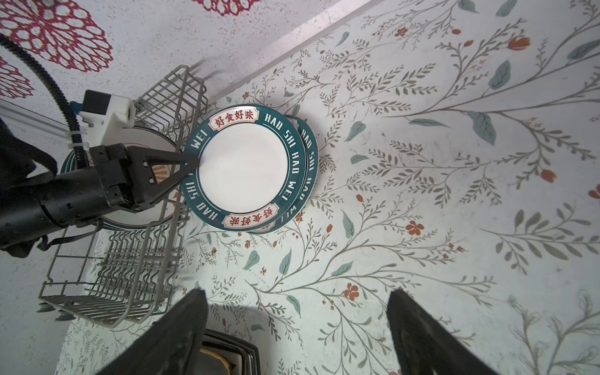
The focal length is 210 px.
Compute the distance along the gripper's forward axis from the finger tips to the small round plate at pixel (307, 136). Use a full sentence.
The along-axis distance from the fingertips to the small round plate at pixel (307, 136) works out to 236 millimetres.
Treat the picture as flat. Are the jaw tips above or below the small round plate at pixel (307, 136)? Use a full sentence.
The jaw tips appear below the small round plate at pixel (307, 136) in the picture.
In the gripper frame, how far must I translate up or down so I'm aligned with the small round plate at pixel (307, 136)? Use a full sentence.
In the wrist camera image, the vertical offset of the small round plate at pixel (307, 136) from the gripper's pointing line is 7 millimetres up.
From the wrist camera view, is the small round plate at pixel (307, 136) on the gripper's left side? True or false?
False
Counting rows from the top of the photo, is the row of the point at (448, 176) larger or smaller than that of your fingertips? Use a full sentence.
The row number is smaller for the point at (448, 176).
